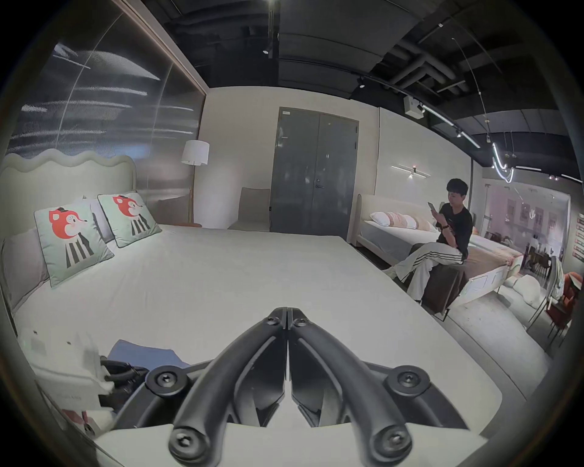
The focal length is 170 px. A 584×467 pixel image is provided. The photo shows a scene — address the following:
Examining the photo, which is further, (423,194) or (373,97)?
(423,194)

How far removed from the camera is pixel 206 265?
700 mm

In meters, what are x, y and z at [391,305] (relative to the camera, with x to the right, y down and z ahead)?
(0.354, 0.252, 0.517)

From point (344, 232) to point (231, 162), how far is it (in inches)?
92.67

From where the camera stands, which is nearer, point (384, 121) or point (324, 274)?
point (324, 274)

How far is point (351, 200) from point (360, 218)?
0.37m

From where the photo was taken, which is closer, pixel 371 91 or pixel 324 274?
pixel 324 274

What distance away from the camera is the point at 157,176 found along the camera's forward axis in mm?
1637

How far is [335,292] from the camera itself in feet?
1.97

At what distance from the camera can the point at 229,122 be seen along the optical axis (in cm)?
243.6

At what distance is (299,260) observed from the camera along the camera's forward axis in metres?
0.87

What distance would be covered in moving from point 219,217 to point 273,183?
108.7 cm

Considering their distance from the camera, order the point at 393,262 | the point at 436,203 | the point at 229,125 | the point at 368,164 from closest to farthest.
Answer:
the point at 393,262 → the point at 229,125 → the point at 368,164 → the point at 436,203

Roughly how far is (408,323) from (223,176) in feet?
9.72

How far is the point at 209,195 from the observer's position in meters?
2.67

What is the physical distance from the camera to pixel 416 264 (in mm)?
1156

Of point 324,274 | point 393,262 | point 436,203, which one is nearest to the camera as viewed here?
point 324,274

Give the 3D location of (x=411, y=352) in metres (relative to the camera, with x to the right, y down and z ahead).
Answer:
(0.304, 0.301, 0.304)

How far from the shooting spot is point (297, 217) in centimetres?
297.0

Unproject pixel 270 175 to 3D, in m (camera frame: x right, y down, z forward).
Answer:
(-0.349, -0.975, 2.744)

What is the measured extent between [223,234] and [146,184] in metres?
1.30

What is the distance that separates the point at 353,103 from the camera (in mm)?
2522

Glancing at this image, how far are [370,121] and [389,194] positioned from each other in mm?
1487
